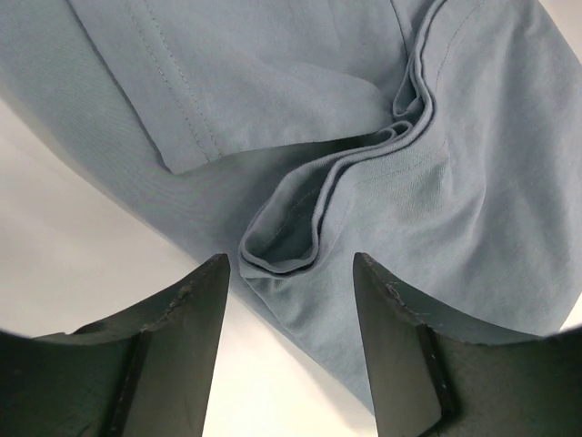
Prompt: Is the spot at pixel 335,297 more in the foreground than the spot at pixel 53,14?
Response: no

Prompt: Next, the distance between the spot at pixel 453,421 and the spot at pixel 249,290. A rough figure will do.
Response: approx. 12 cm

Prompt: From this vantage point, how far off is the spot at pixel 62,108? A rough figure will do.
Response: approx. 14 cm

